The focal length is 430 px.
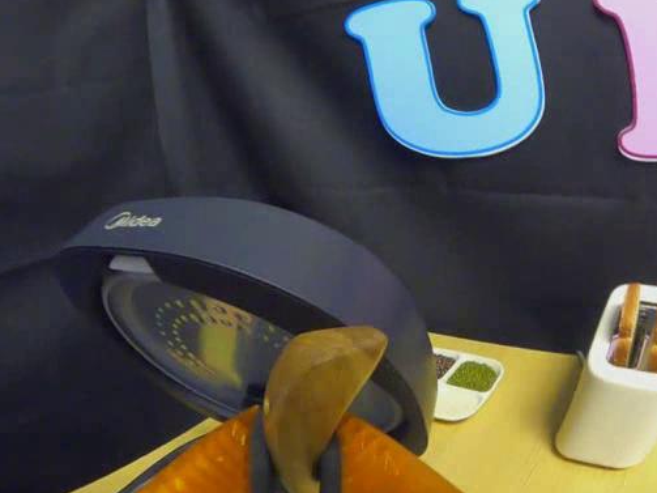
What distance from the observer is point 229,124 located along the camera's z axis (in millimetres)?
760

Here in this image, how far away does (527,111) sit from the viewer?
565 mm

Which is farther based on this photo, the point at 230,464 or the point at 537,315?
the point at 537,315

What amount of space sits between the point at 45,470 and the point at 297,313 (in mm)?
1321

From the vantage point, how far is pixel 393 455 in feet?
0.338

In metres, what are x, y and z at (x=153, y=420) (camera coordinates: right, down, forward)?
(-0.474, 0.560, 1.011)

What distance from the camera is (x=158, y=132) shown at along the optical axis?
808mm

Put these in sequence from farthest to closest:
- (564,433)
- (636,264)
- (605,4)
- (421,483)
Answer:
(636,264), (605,4), (564,433), (421,483)

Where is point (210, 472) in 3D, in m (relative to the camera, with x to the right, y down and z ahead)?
(-0.029, 0.067, 0.091)

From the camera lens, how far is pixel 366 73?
658mm

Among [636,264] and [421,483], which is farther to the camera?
[636,264]

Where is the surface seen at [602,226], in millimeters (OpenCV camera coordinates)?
(441, -28, 570)

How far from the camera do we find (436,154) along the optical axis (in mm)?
661

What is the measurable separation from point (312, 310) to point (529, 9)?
0.644 meters

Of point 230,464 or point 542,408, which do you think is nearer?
point 230,464

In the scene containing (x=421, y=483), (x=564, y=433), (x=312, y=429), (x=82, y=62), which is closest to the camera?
(x=421, y=483)

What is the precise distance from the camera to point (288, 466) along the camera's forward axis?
10.3cm

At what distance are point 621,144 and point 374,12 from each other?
0.468 m

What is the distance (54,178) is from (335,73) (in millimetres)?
655

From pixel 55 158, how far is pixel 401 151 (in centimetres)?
72.6

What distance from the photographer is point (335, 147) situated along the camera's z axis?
70.9 cm

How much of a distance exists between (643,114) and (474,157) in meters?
0.299

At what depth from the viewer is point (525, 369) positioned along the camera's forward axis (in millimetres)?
589
